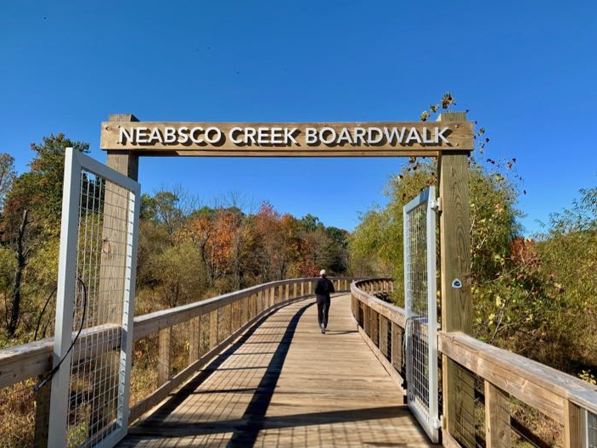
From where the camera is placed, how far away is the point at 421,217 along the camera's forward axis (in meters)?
4.25

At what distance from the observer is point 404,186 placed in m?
13.2

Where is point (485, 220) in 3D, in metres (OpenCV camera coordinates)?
(3.99, -0.08, 9.42)

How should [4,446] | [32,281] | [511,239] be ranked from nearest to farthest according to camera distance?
[4,446] → [511,239] → [32,281]

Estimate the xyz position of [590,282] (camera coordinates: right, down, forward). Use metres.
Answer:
(6.95, 1.40, 10.51)

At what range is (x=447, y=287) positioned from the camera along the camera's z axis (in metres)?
3.79

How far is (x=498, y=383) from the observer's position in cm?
259

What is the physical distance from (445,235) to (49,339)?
3.11 m

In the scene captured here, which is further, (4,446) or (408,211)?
(4,446)

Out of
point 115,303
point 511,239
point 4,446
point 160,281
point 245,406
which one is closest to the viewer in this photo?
point 115,303

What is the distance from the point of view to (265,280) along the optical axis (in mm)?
36125

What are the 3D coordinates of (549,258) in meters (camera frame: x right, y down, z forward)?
(6.54, 0.90, 11.53)

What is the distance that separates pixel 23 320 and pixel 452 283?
49.4ft

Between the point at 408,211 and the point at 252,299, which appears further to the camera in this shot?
the point at 252,299

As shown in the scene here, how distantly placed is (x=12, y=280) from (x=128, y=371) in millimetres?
13462

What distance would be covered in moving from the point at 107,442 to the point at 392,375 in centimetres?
365

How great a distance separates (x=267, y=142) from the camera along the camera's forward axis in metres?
4.05

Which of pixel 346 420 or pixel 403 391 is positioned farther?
pixel 403 391

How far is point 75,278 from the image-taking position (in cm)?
270

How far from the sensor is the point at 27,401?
9114 millimetres

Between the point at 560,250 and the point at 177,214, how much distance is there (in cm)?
2561

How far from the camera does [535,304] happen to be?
9.13m

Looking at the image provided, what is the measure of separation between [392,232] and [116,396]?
12934 mm
